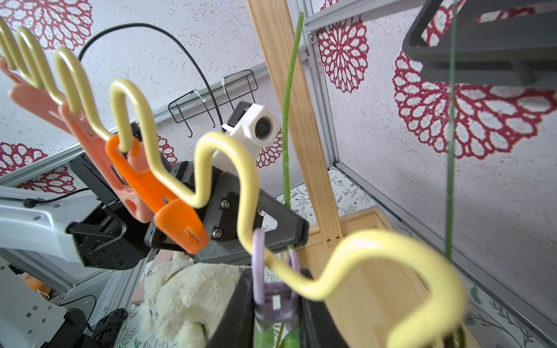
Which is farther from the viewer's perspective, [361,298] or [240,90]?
[240,90]

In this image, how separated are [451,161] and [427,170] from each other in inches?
2.21

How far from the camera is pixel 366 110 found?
482mm

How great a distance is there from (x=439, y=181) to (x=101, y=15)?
791 mm

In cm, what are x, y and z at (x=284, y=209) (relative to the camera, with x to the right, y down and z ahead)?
(0.6, 2.5, 13.3)

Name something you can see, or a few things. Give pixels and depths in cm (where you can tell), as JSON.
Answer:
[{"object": "wavy bar", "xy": [249, 180]}, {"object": "lilac clothespin", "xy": [273, 296], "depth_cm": 8.0}]

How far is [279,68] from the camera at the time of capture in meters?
0.27

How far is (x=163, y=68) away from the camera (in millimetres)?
511

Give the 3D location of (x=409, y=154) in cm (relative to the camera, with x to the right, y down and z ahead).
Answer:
(28.1, -3.2, 40.9)

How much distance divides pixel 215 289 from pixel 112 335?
0.32m

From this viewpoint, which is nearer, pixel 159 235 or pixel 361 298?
pixel 159 235

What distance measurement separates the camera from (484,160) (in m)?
0.28

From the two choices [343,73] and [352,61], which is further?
[343,73]

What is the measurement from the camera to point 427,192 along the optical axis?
0.41 meters

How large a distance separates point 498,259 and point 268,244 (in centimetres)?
43.5

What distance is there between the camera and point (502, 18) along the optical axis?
16.5 centimetres

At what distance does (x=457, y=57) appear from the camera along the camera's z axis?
0.15 meters

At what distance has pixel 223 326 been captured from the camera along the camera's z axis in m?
0.06
